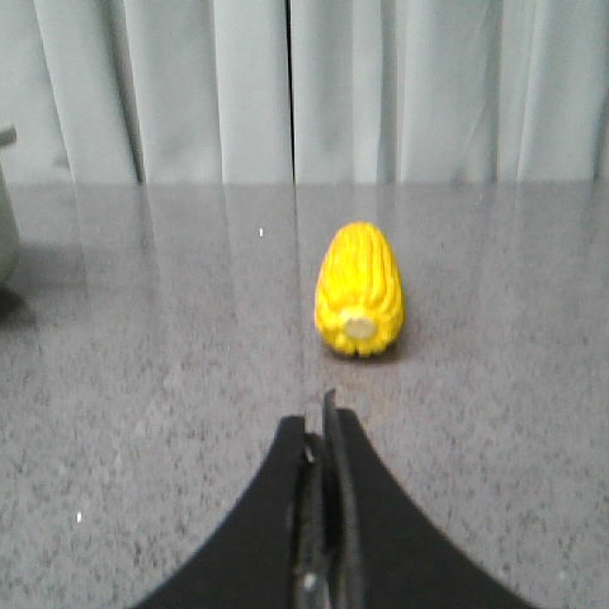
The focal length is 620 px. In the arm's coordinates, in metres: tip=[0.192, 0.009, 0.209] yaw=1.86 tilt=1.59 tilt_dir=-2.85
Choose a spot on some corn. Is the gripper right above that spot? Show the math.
Corn: at (359, 289)
Spot straight below the gripper: below the picture
Gap right in the picture ≈ 0.020 m
Gap up in the picture ≈ 0.224 m
Picture right, in the arm's axes = (cos(yaw), sin(yaw)) = (cos(1.86), sin(1.86)) = (-0.285, 0.958)
Picture up, in the arm's axes = (-sin(yaw), cos(yaw)) = (-0.958, -0.285)
Move = gap right × picture right + gap up × picture up = 0.020 × (-0.285, 0.958) + 0.224 × (-0.958, -0.285) = (-0.220, -0.045) m
Goal = tip + move = (0.192, 0.009) + (-0.220, -0.045) = (-0.028, -0.036) m
Distance to move = √((-0.220)² + (-0.045)²) = 0.225 m
Lined up (within 0.02 m)? 0.225 ≥ 0.02, so no
